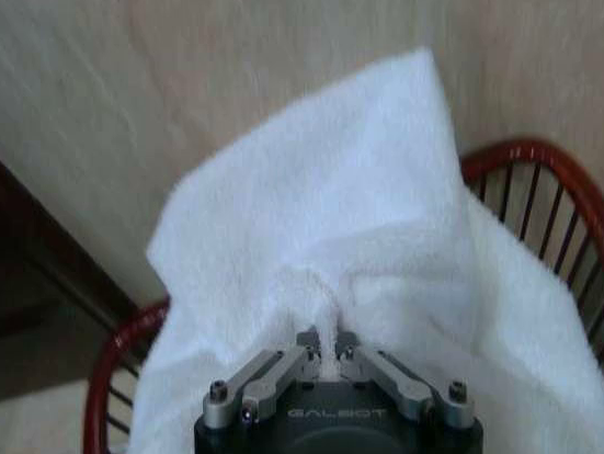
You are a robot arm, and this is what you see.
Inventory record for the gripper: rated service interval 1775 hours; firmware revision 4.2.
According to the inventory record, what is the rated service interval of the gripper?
1775 hours
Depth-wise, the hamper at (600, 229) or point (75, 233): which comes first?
The hamper at (600, 229).
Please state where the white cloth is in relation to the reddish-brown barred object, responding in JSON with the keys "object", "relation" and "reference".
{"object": "white cloth", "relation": "in", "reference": "reddish-brown barred basket"}
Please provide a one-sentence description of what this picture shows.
A black and silver robotic gripper is grasping a white cloth above a reddish-brown basket with thin vertical bars, with a beige surface in the background.
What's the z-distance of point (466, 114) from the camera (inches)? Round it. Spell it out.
Ten inches.
